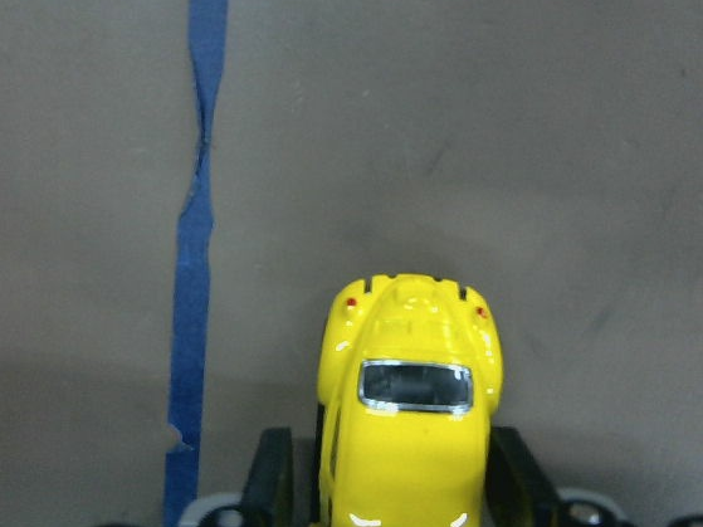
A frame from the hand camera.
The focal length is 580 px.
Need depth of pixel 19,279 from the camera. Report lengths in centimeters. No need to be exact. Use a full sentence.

The camera is separated from pixel 19,279 by 17 cm.

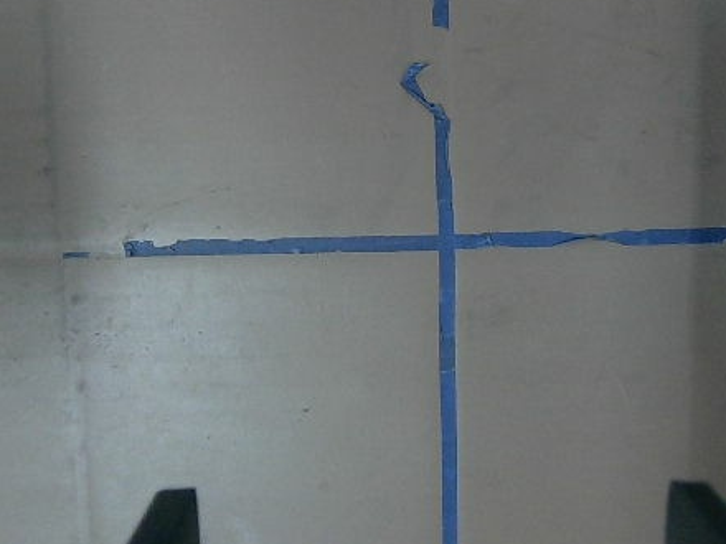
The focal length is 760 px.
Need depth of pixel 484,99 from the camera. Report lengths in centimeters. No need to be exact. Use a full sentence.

The camera is separated from pixel 484,99 by 47 cm.

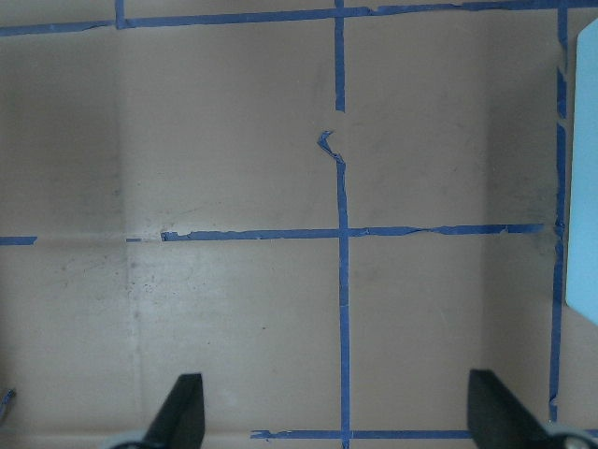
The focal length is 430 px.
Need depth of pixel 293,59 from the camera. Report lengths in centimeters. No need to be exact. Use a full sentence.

The camera is separated from pixel 293,59 by 47 cm.

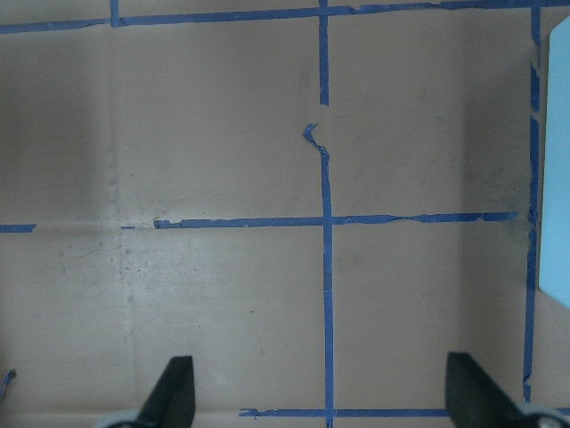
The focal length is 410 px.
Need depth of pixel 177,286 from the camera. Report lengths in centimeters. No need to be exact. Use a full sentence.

The camera is separated from pixel 177,286 by 51 cm.

